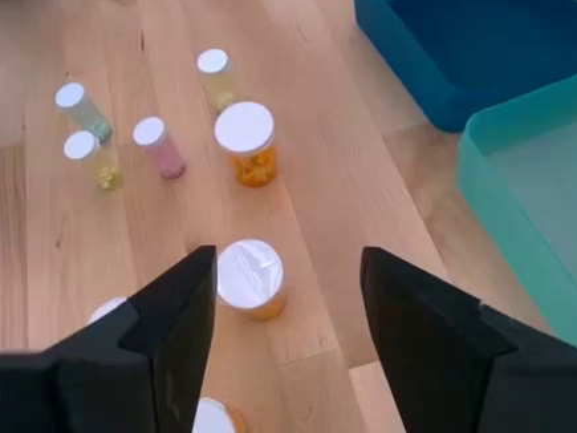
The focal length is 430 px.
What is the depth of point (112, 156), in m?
0.413
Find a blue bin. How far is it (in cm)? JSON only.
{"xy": [475, 23], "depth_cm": 41.7}
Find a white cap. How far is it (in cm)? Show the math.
Location: (246, 120)
Edges: (215, 128), (273, 128)
Apparent span = 273 - 215 = 58 px
Actual span ≈ 4.4 cm
Distance = focal length × actual span / apparent span = 430 × 4.4 / 58 = 32.6 cm
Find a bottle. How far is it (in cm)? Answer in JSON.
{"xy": [74, 102], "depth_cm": 36.6}
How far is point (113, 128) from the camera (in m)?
0.428
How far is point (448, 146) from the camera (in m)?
0.367
